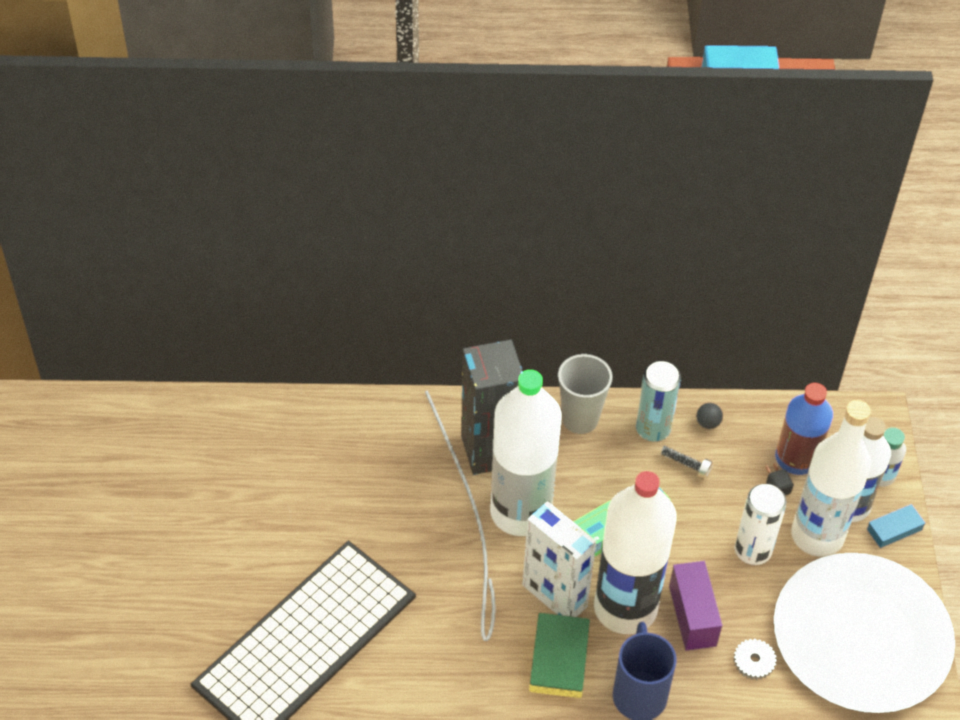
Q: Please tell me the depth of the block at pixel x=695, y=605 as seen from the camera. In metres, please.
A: Approximately 2.34m
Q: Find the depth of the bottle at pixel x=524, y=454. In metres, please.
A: Approximately 2.30m
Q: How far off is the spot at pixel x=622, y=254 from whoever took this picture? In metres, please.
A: Approximately 2.85m
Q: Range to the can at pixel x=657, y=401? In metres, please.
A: Approximately 2.49m
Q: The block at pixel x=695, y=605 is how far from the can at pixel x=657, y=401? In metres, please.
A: Approximately 0.31m
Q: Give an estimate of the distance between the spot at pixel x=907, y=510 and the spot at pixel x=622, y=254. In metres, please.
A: Approximately 0.65m
